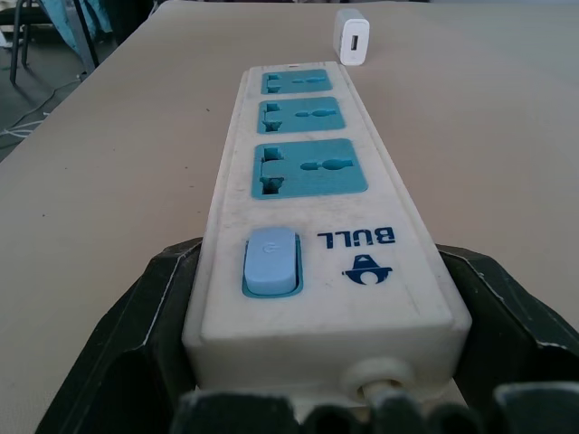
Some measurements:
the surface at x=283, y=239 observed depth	0.077m
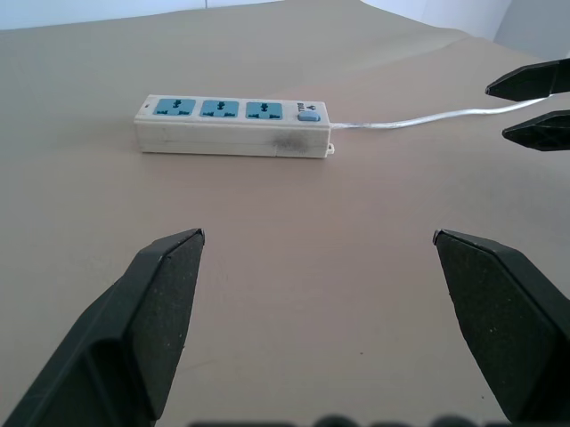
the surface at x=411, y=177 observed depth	0.324m
